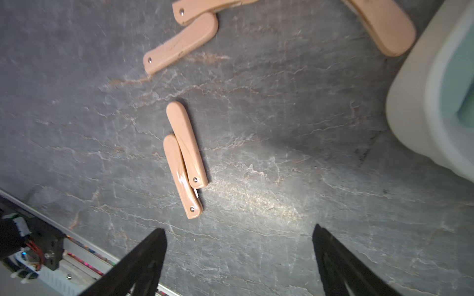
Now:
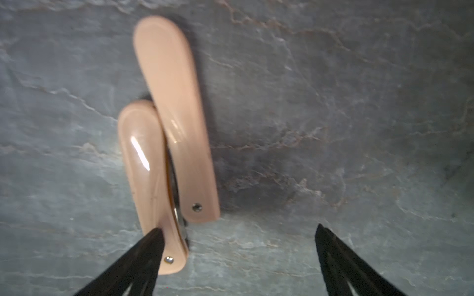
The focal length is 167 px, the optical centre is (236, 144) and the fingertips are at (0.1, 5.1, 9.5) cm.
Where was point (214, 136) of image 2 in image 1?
[202, 144]
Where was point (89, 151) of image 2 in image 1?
[156, 156]
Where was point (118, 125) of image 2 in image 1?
[163, 145]
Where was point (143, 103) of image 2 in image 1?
[171, 135]
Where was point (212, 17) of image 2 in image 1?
[195, 94]
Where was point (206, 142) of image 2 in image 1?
[196, 147]
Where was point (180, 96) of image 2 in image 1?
[183, 130]
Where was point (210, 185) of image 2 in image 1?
[199, 168]
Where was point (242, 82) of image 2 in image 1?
[210, 118]
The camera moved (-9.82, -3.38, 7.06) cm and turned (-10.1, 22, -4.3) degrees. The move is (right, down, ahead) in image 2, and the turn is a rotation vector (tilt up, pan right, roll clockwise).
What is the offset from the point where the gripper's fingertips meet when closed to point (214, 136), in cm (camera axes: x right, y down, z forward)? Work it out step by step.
Same point in image 1: (202, 144)
Lens distortion: small
Without the rotation = (202, 144) rotated by (10.1, -22, 4.3) degrees = (125, 105)
Shift in x = 125 - 214 = -89 px
Pixels from centre = 125 - 236 = -111 px
Depth = (focal length * move right - pixels from centre * move ahead) / shift = (167 * (-9.82) - (-111) * 7.06) / (-89) = (-1639.94 - (-783.66)) / (-89) = -856.28 / (-89) = 9.6 cm
Right of the camera = (x - centre x) * depth / focal length = (214 - 236) * 9.6 / 167 = -1.3 cm
Down from the camera = (y - centre y) * depth / focal length = (136 - 144) * 9.6 / 167 = -0.5 cm
Offset = (right, down, depth) - fingertips = (-1.3, -0.5, 9.6) - (0.1, 5.1, 9.5) = (-1.4, -5.6, 0.1) cm
Would the fingertips close on that exact spot? no
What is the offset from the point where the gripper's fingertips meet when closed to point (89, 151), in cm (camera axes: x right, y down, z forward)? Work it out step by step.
Same point in image 1: (156, 156)
Lens distortion: small
Without the rotation = (156, 156) rotated by (10.1, -22, 4.3) degrees = (52, 114)
Shift in x = 52 - 89 = -37 px
Pixels from centre = 52 - 236 = -184 px
Depth = (focal length * move right - pixels from centre * move ahead) / shift = (167 * (-9.82) - (-184) * 7.06) / (-37) = (-1639.94 - (-1299.04)) / (-37) = -340.9 / (-37) = 9.2 cm
Right of the camera = (x - centre x) * depth / focal length = (89 - 236) * 9.2 / 167 = -8.1 cm
Down from the camera = (y - centre y) * depth / focal length = (151 - 144) * 9.2 / 167 = 0.4 cm
Offset = (right, down, depth) - fingertips = (-8.1, 0.4, 9.2) - (0.1, 5.1, 9.5) = (-8.2, -4.7, -0.3) cm
Would the fingertips close on that exact spot? no
